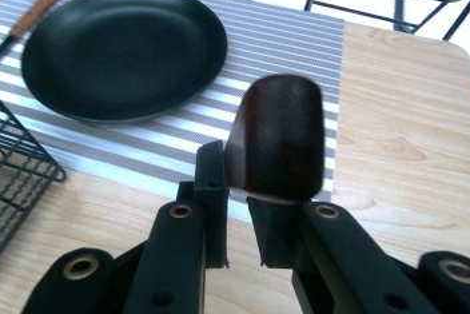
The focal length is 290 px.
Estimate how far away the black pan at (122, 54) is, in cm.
29.7
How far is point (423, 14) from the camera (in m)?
1.420
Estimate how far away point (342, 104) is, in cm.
30.2
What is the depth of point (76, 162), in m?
0.264
